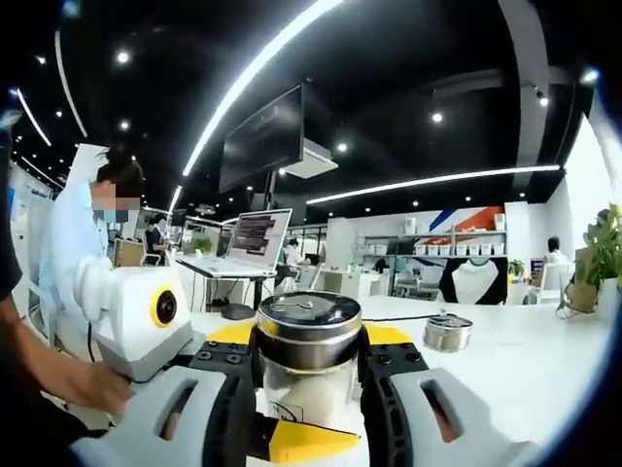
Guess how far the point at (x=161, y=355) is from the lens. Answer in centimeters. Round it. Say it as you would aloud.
Nine centimetres
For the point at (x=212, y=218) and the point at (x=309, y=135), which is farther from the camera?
The point at (x=212, y=218)
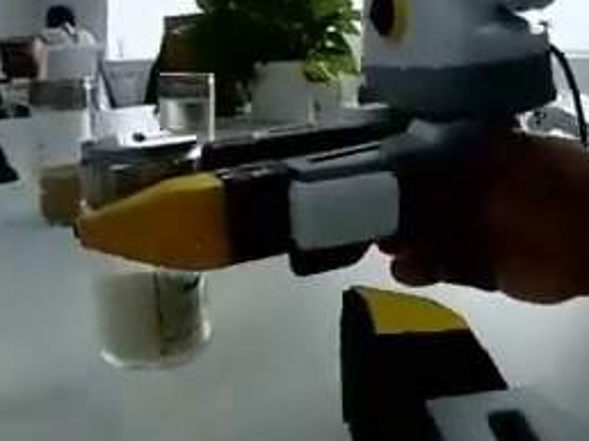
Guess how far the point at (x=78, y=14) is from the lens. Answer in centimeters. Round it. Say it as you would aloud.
Four hundred six centimetres
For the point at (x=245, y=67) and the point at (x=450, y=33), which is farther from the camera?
The point at (x=245, y=67)
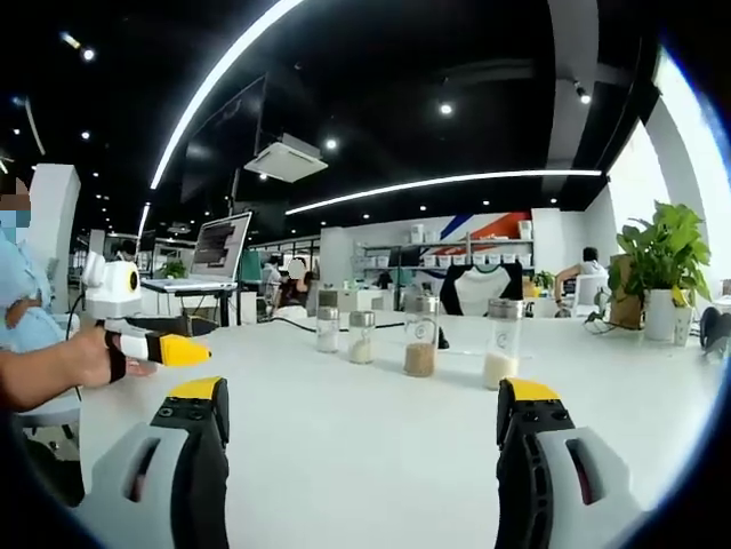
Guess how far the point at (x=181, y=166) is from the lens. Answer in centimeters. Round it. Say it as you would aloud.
Three hundred eleven centimetres
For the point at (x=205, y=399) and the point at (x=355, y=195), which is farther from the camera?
The point at (x=355, y=195)
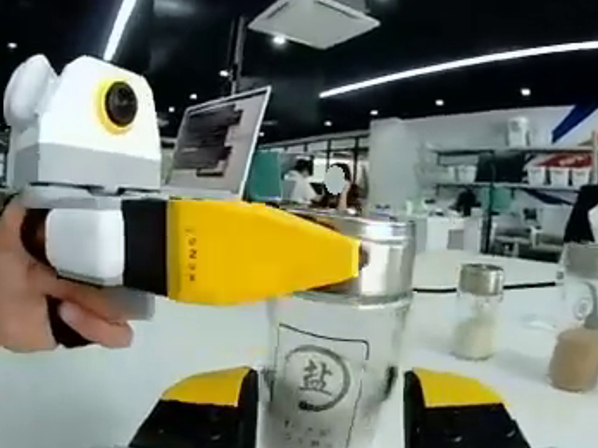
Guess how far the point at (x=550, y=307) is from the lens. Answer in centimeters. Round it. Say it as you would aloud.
Forty-six centimetres
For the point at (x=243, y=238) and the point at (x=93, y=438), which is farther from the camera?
The point at (x=93, y=438)
